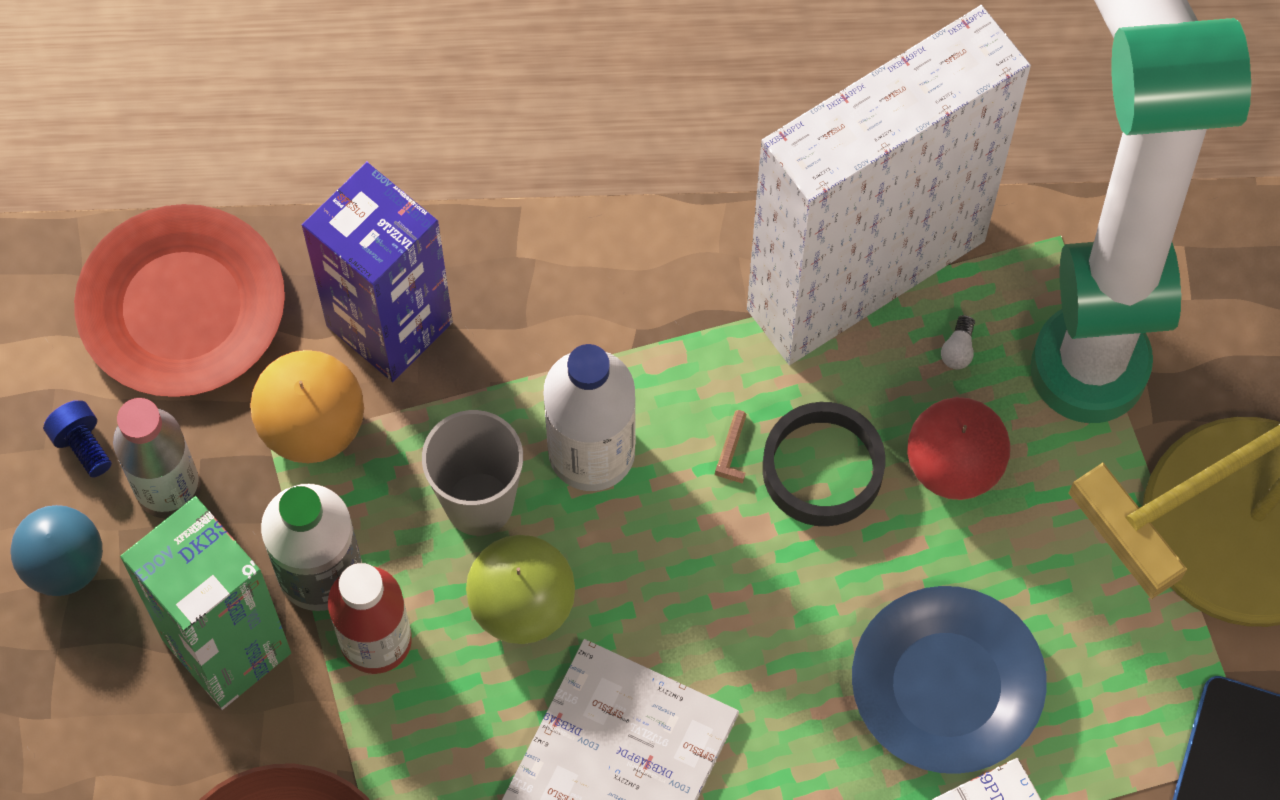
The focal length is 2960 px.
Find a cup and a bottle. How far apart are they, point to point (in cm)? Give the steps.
Cup: at (474, 469), depth ≈ 223.0 cm
Bottle: at (590, 418), depth ≈ 211.6 cm
Gap across the image ≈ 9.7 cm
Depth gap = 223.0 - 211.6 = 11.4 cm
Distance = √(gap across the image² + depth gap²) = √(9.7² + 11.4²) = 15.0 cm
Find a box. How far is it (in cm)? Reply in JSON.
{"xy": [207, 602], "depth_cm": 199.9}
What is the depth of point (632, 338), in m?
2.284
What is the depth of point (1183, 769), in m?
2.149
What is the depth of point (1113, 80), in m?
1.904
